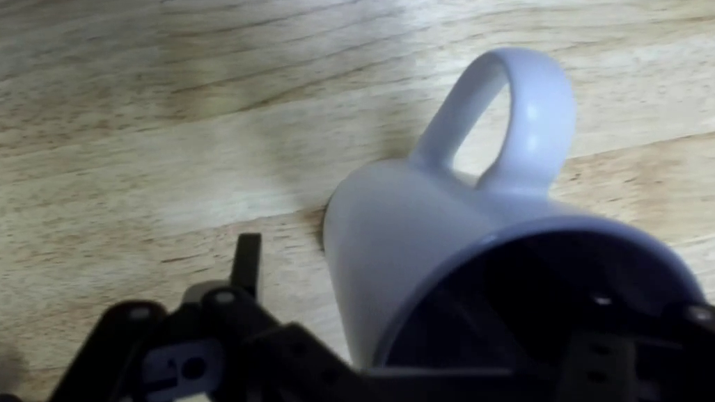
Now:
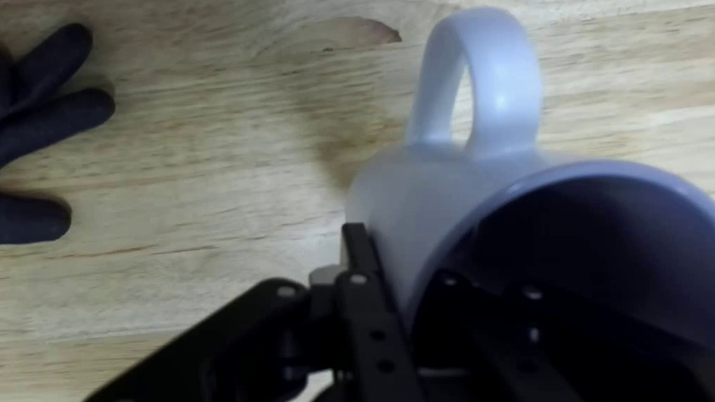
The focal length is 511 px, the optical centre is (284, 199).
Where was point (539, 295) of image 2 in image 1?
on the gripper
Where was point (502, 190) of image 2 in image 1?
moved
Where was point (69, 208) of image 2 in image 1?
out of view
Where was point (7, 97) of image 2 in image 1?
out of view
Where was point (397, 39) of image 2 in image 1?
hidden
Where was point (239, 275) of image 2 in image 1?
out of view
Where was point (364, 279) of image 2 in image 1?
on the gripper
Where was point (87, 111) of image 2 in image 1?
out of view
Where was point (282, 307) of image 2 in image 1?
on the gripper
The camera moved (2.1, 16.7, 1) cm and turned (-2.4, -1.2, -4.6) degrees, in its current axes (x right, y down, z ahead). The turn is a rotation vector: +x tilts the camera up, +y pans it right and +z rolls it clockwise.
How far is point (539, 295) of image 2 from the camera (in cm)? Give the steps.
In image 1: it moves with the camera, so can't triangulate
Depth by eye: about 11.8 cm
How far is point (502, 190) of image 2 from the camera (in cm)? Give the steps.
In image 1: it moved, so can't triangulate
Depth by eye: about 11.1 cm
